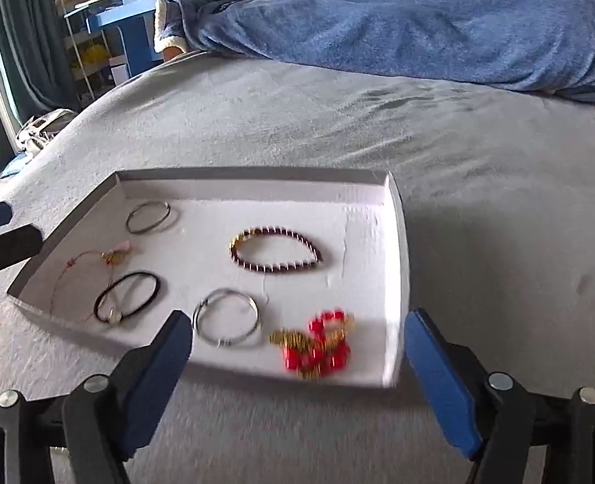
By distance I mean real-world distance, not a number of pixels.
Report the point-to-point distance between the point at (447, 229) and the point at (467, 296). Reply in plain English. Just about 7.6 centimetres.
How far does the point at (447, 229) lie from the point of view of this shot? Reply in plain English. I'd estimate 27.7 centimetres.
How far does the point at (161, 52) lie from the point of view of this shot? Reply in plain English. Close to 87.8 centimetres.
